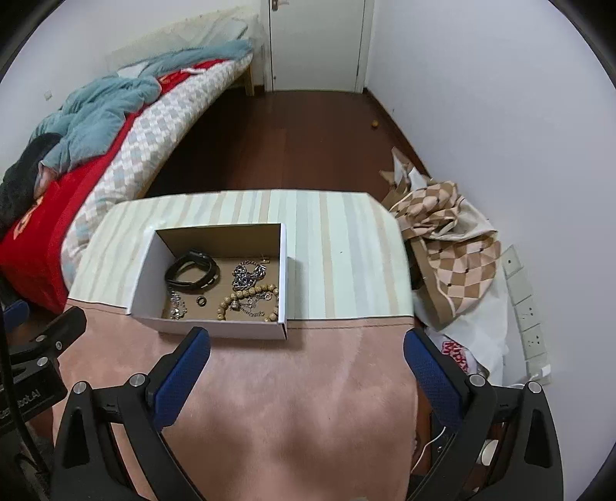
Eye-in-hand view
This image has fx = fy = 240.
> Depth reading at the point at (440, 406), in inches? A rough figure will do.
3 in
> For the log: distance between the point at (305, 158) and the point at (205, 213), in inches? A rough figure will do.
37 in
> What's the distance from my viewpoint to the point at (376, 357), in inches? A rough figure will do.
10 in
